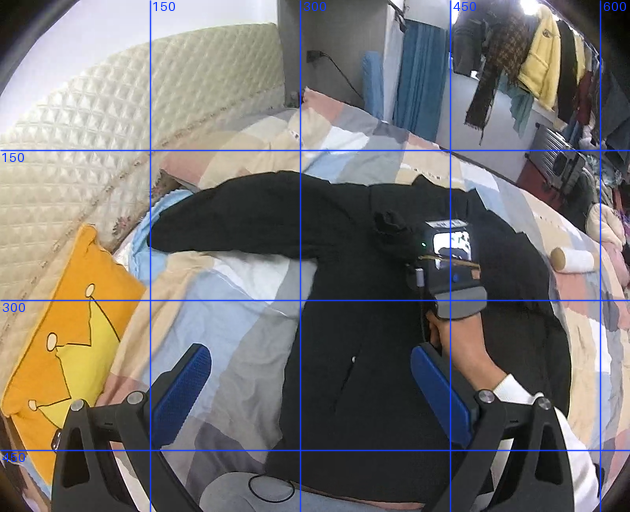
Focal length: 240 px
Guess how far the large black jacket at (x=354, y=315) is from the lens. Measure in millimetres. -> 363 mm.
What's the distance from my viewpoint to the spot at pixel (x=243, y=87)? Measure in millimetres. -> 710 mm.
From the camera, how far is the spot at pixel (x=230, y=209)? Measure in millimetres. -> 464 mm.
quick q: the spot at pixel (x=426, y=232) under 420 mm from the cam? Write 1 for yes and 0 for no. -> 1
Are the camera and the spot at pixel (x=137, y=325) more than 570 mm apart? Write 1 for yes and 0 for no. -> 0
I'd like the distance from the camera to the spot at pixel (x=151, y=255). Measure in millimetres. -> 494 mm.
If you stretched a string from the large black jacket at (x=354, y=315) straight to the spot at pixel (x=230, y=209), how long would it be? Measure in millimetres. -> 318 mm.
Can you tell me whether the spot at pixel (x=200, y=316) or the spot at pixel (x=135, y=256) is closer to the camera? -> The spot at pixel (x=200, y=316).
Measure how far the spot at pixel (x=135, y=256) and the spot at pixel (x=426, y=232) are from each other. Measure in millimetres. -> 620 mm.
